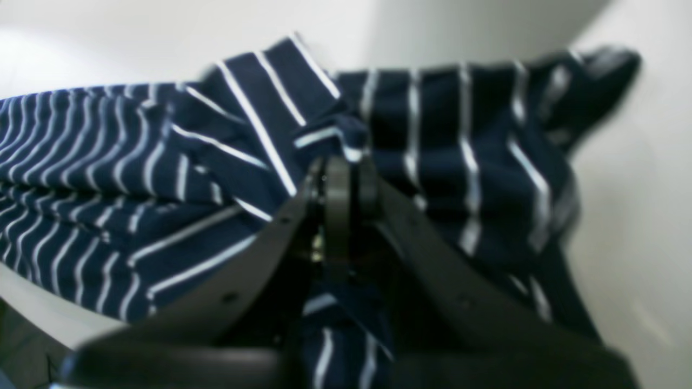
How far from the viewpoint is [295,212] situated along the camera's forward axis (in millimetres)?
88

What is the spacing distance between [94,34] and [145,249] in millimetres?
230

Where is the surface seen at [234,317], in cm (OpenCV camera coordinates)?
(-2.0, 2.2, 5.3)

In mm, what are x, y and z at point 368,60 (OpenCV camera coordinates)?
(15, -90, 200)

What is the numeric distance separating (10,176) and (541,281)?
0.409m

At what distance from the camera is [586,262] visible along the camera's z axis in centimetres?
15.4

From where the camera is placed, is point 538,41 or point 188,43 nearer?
point 538,41

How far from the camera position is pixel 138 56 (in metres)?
0.257

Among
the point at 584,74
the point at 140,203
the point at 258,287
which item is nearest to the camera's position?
the point at 258,287

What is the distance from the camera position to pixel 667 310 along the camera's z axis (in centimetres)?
14.3

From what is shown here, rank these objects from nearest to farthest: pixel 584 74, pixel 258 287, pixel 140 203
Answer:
pixel 258 287
pixel 584 74
pixel 140 203

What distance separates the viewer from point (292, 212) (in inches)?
3.48

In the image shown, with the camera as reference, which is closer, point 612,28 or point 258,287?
point 258,287

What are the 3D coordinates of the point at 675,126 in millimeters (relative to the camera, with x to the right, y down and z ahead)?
(171, -36, 150)

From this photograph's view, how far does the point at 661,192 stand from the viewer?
0.149 m

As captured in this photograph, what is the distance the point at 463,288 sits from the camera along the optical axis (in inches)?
2.39

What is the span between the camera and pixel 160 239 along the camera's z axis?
0.639 feet

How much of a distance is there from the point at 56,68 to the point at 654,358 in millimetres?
504

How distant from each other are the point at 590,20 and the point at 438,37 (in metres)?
0.084

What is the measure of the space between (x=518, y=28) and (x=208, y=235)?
9.02 inches

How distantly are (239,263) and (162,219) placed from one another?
6.17 inches

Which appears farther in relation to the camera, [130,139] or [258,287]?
[130,139]

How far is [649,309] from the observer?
14.5 cm
